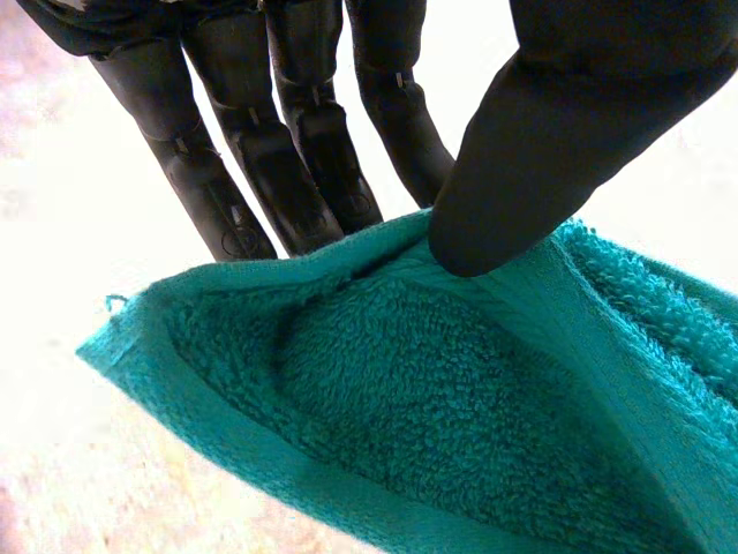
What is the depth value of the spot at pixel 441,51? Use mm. The distance between the lens and the spot at pixel 441,51 is 964 millimeters.
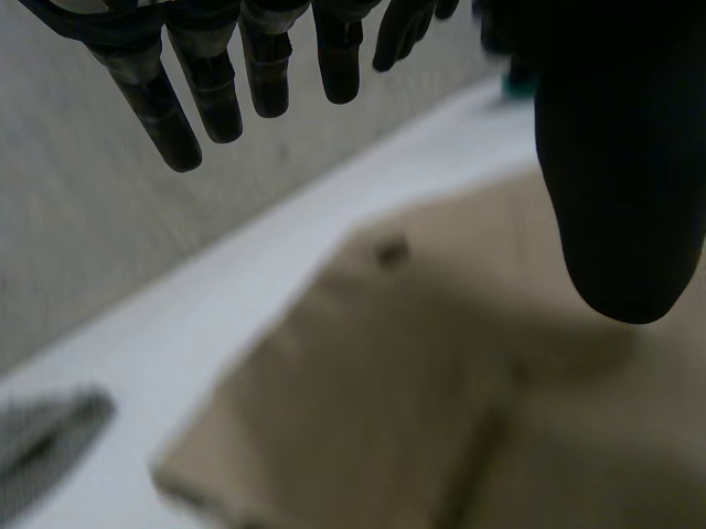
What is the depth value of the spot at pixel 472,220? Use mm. The distance between the lens and the spot at pixel 472,220 is 347 millimeters.
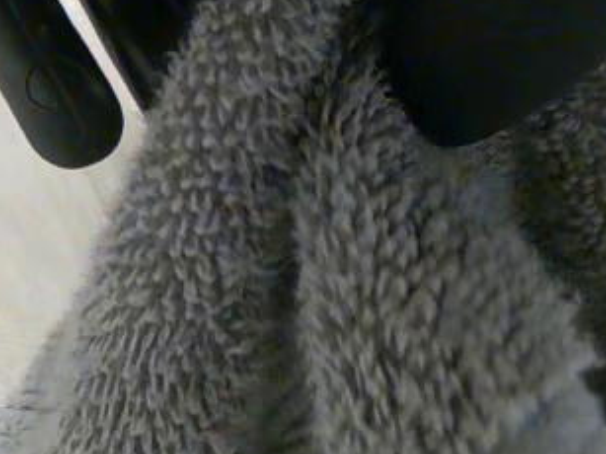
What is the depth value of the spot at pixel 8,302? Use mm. The distance between the lens and the spot at pixel 8,302 is 550 millimeters.
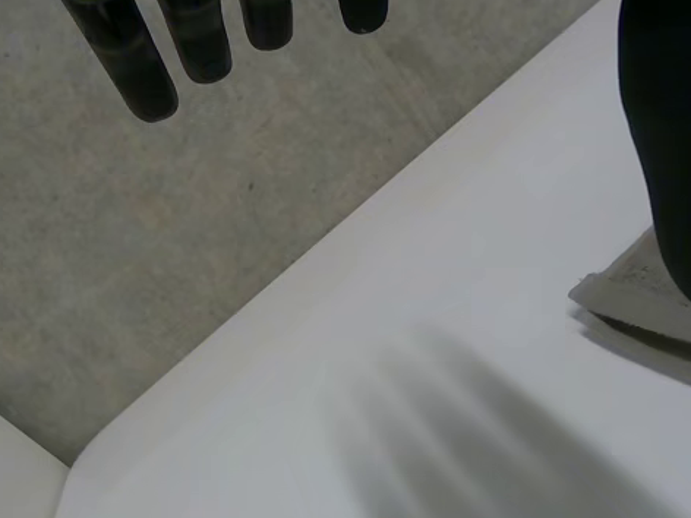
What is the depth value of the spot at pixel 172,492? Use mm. The distance between the lens and the spot at pixel 172,492 is 434 millimeters.
